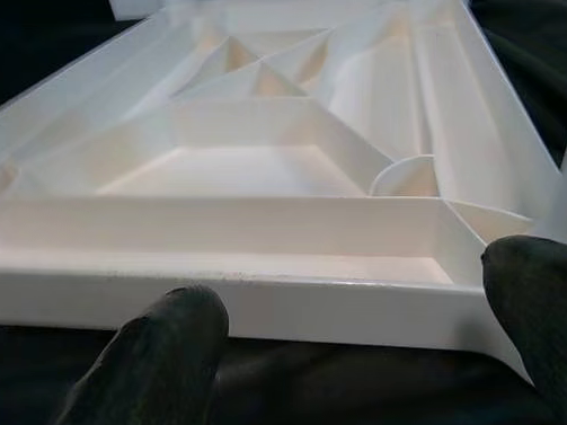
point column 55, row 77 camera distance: 26 cm.
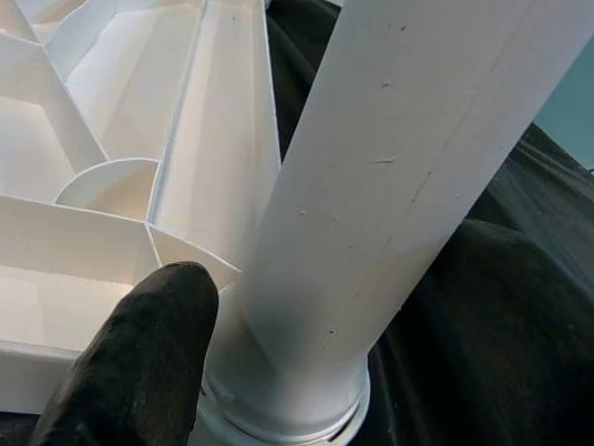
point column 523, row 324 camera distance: 7 cm.
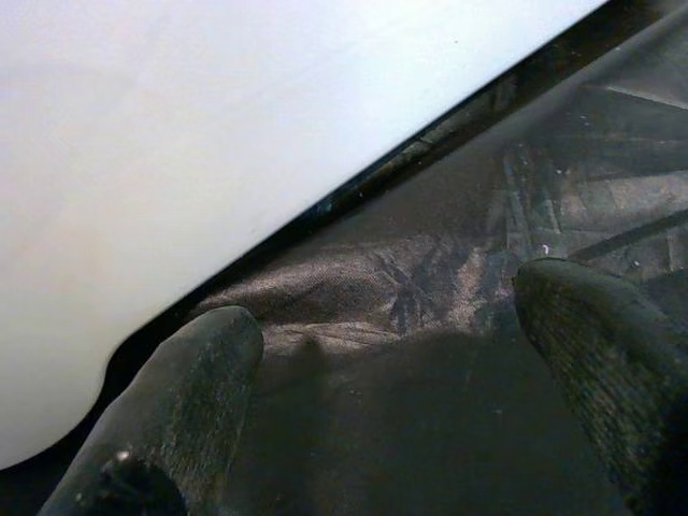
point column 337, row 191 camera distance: 18 cm.
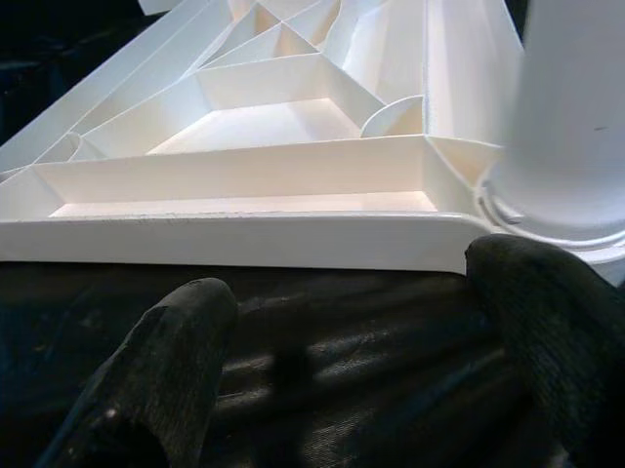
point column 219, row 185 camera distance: 19 cm.
